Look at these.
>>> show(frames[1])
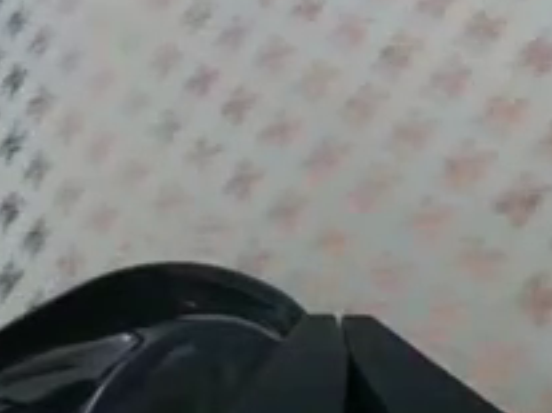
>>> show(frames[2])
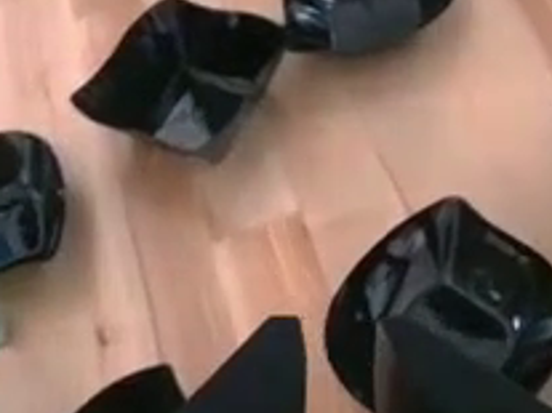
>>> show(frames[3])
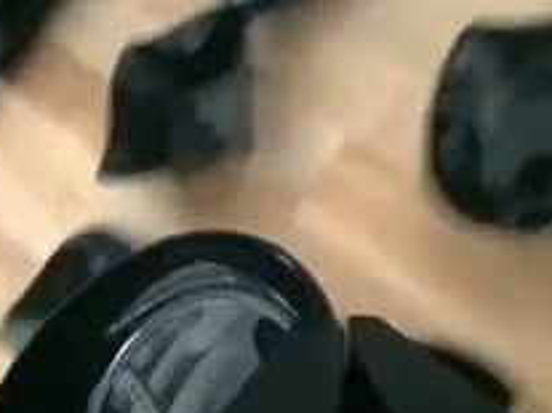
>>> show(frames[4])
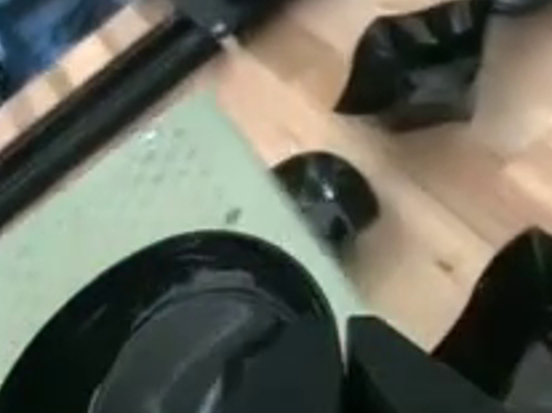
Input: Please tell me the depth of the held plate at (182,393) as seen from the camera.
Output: 11.3 cm
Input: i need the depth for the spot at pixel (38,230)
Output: 35.9 cm
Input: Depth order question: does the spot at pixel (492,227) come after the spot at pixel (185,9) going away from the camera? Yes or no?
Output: No
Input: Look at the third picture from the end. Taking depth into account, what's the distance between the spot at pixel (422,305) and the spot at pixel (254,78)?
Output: 16.0 cm
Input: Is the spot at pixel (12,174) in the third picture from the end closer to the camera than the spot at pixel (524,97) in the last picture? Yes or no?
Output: Yes
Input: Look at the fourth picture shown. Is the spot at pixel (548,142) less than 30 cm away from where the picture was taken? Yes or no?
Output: No
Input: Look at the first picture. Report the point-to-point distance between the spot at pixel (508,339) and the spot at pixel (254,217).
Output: 5.1 cm
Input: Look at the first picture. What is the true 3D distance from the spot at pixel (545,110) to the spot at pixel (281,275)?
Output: 5.2 cm
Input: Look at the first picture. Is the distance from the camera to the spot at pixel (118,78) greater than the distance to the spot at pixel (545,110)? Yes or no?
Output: Yes
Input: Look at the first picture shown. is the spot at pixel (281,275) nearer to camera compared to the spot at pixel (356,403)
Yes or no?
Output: No
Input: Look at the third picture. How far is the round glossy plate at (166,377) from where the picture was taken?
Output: 11.3 cm
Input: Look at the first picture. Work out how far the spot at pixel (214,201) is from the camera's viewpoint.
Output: 16.3 cm
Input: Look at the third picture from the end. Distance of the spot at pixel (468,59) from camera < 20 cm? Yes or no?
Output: No
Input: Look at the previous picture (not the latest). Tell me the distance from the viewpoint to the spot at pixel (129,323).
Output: 12.2 cm
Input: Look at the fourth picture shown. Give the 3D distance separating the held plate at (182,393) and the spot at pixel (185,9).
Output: 64.3 cm
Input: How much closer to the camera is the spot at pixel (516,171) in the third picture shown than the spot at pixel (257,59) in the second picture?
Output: 11.6 cm
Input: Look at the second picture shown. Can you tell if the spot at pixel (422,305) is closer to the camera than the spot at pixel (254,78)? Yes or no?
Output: Yes
